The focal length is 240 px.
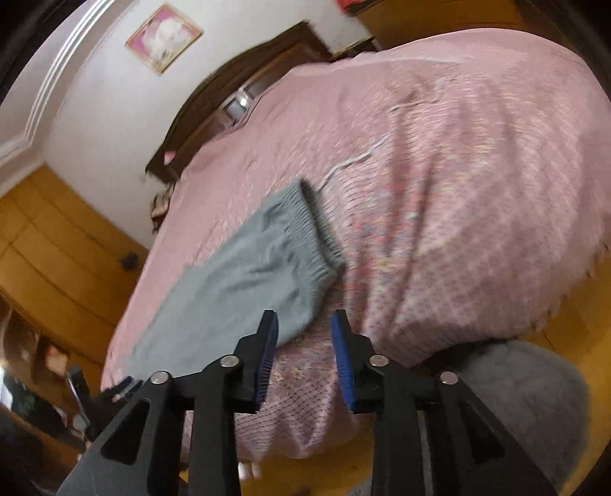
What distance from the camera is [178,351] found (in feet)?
0.935

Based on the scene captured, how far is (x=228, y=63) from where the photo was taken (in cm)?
148.7

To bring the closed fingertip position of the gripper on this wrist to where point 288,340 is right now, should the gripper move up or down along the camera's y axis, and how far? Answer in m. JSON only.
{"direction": "down", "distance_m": 0.034}

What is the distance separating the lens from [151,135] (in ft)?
5.628

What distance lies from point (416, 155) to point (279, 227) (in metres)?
0.155

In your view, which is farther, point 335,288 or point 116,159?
point 116,159

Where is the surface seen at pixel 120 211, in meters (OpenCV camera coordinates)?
(-2.113, -0.501, 2.034)

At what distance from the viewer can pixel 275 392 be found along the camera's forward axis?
18.9cm

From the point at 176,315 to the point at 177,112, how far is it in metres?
2.192

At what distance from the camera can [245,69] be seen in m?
1.554

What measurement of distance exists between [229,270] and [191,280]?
124 mm

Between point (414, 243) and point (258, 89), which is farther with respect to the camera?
point (258, 89)

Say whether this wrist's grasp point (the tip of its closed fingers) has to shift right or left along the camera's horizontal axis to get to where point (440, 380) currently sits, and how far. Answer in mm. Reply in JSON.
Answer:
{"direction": "right", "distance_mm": 45}

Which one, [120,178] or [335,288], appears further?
[120,178]

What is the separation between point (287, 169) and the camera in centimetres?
36.1

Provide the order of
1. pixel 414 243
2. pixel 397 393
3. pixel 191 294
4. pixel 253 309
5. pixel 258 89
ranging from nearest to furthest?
1. pixel 397 393
2. pixel 414 243
3. pixel 253 309
4. pixel 191 294
5. pixel 258 89

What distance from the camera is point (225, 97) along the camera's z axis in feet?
5.516

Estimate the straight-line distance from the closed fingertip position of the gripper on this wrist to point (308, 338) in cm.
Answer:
6.4

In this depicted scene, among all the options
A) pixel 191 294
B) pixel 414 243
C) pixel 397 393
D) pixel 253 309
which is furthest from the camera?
pixel 191 294

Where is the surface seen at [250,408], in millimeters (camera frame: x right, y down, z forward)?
(-18, 49, 63)

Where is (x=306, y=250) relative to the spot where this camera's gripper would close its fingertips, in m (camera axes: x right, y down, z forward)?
(0.000, -0.041, 0.067)

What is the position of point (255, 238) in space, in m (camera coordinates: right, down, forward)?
(-0.057, -0.020, 0.263)

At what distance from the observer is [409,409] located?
53 mm

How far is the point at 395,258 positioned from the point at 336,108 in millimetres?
386

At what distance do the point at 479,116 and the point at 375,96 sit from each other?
0.226 metres

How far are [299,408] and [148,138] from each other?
2.532 meters

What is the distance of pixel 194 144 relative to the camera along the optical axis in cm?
185.2
